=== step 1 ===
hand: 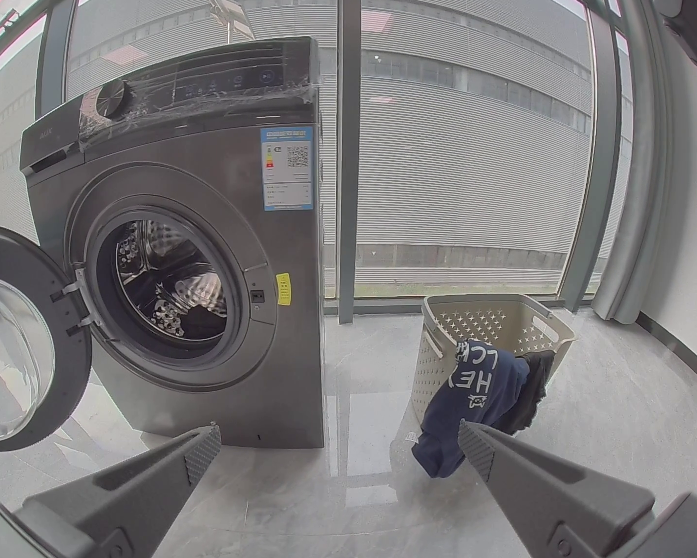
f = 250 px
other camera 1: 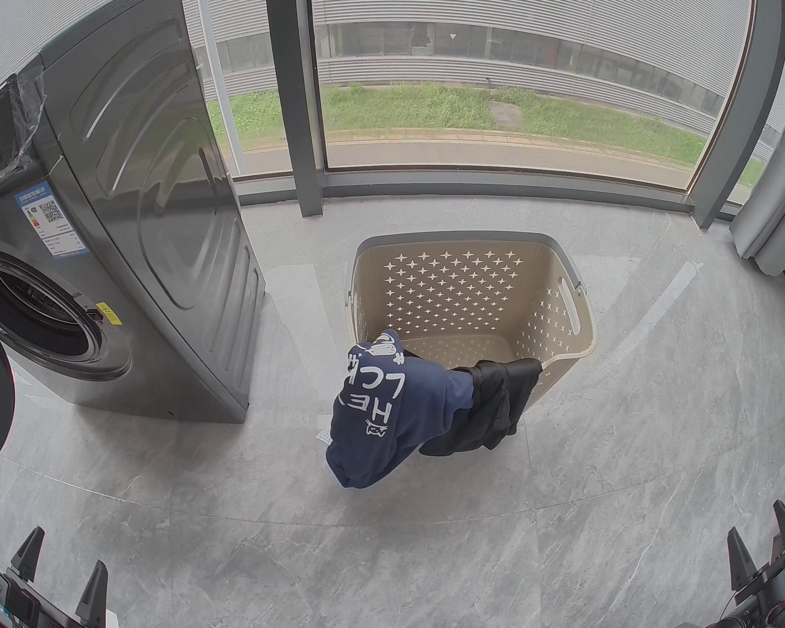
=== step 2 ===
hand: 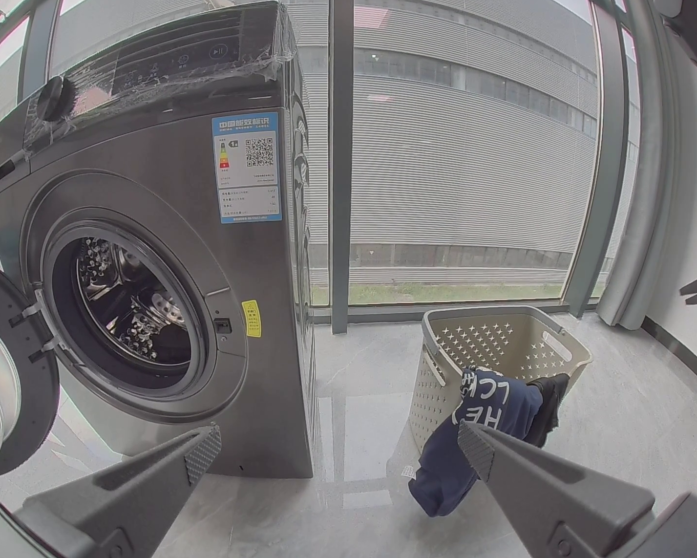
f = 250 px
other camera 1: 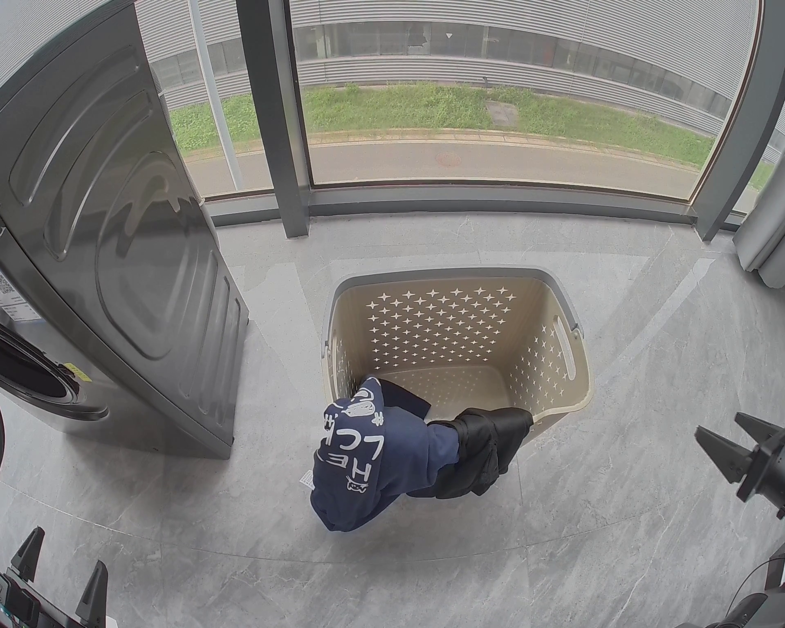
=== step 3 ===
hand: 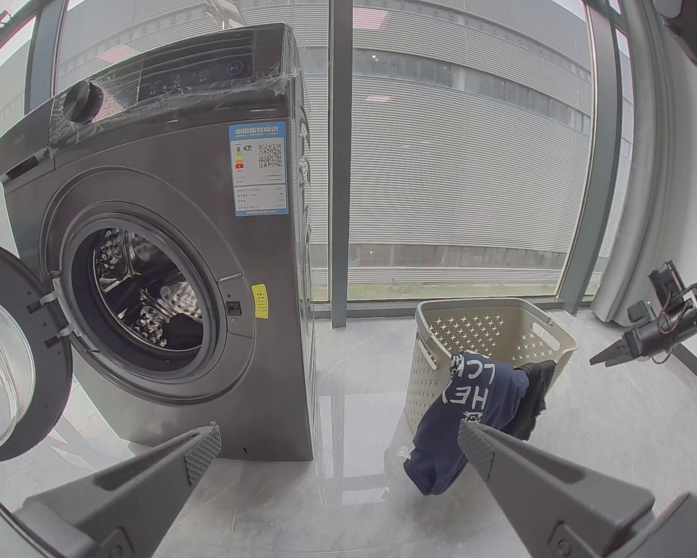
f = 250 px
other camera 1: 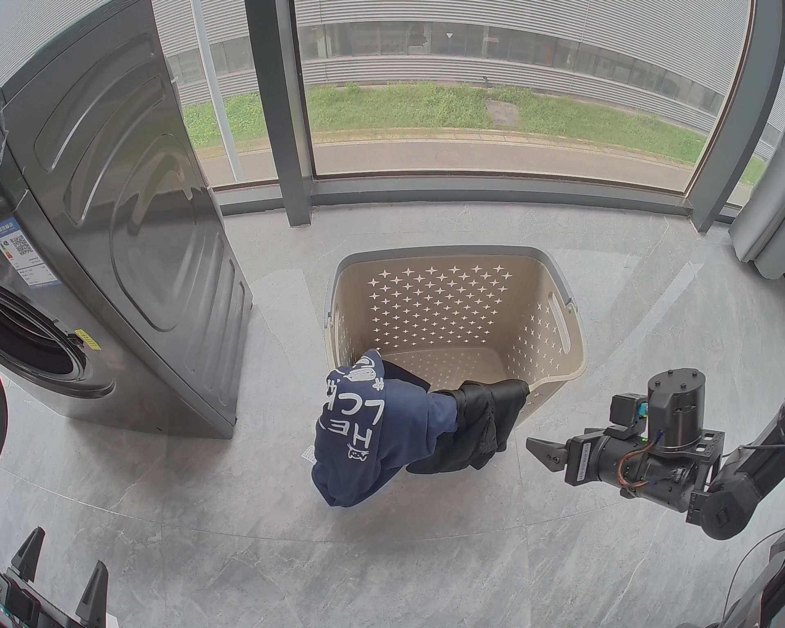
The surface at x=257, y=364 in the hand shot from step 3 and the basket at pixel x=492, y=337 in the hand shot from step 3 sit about 68.1cm from each other.
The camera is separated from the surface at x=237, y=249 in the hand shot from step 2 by 26.9cm.
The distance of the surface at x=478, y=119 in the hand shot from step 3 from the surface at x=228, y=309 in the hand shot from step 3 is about 127.9cm.
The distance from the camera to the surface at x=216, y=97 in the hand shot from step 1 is 26.2cm.
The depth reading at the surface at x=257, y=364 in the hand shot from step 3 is 39.4cm.
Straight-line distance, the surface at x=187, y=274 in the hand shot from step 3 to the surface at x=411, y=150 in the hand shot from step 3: 103.3cm.
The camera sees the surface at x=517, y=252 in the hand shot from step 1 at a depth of 133.7cm.
